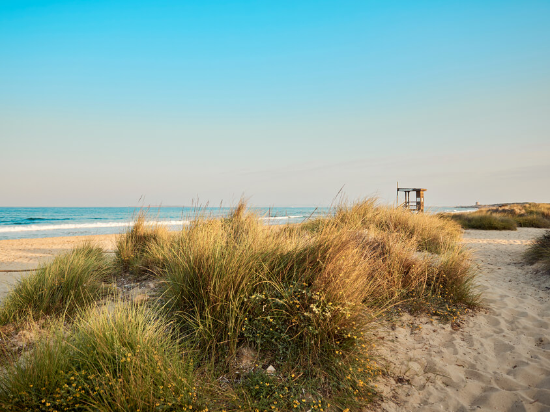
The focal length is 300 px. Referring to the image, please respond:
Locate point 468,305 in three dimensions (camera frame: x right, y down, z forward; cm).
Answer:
(297, 154, 472)

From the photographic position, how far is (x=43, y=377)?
2.29m

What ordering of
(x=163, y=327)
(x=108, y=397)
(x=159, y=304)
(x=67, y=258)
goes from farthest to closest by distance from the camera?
1. (x=67, y=258)
2. (x=159, y=304)
3. (x=163, y=327)
4. (x=108, y=397)

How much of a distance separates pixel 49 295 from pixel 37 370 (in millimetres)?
2204

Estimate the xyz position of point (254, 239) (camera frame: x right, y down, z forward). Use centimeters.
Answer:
(-28, 46, 401)

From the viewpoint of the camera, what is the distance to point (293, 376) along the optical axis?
2.71m

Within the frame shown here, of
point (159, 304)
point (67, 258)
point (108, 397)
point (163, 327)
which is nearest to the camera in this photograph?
point (108, 397)

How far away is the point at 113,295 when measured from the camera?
4.78m

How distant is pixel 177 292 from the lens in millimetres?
3433

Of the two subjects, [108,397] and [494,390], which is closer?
[108,397]

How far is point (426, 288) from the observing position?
482 centimetres

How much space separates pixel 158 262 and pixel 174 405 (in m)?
3.98

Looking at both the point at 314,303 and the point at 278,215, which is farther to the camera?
the point at 278,215

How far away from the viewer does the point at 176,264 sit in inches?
146

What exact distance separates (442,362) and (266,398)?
6.80 ft

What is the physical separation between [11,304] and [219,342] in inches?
125

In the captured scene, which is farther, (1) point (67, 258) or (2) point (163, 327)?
(1) point (67, 258)

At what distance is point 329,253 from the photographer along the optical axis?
3431mm

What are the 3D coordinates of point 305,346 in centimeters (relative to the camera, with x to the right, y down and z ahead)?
(30, 140, 297)

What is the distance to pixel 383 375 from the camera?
3063 millimetres

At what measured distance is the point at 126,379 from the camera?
2201mm

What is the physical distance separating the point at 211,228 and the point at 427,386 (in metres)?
3.33

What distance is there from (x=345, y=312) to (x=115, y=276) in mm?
4959
